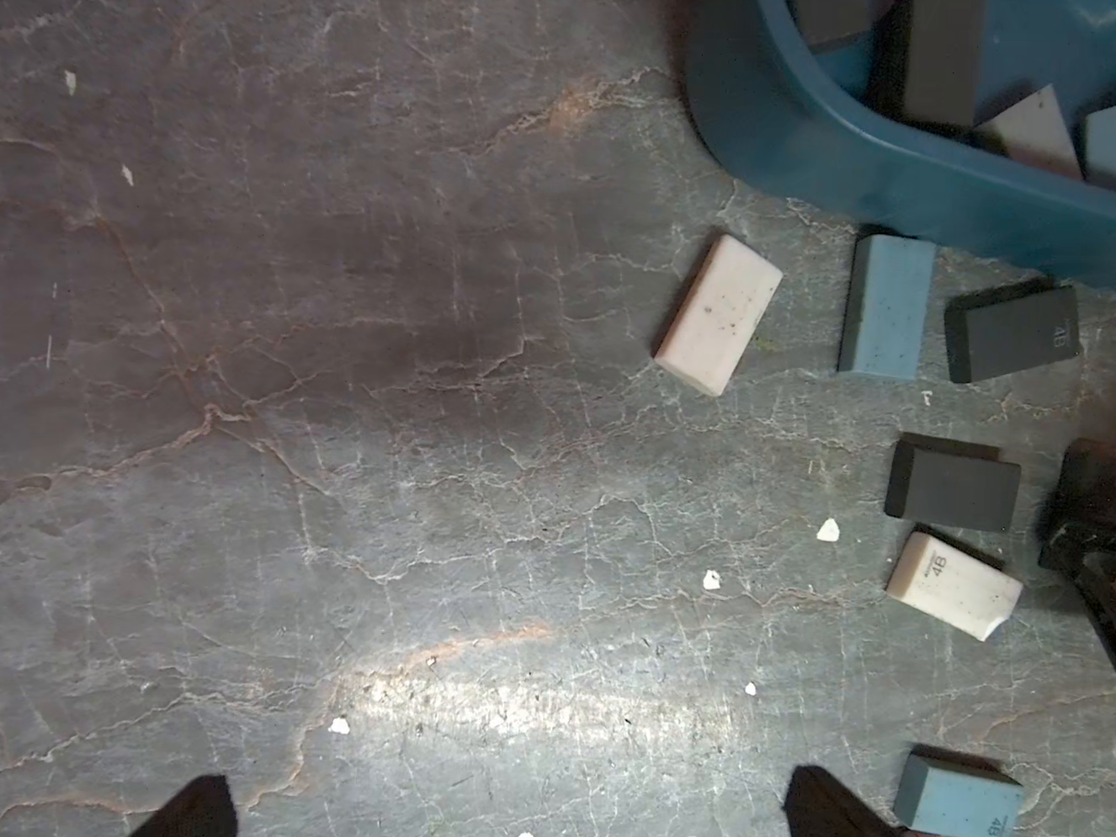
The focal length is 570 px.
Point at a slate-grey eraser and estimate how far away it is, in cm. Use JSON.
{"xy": [949, 490], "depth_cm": 20.7}
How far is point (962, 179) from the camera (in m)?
0.140
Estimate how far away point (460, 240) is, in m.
0.190
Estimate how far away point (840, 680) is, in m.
0.220
